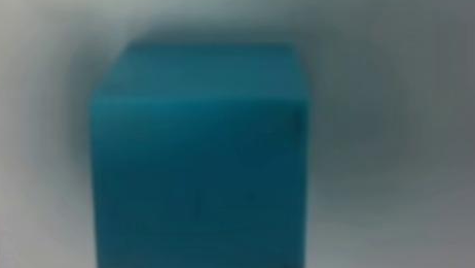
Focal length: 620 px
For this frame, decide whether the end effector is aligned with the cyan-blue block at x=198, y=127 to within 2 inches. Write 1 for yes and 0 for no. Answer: 1
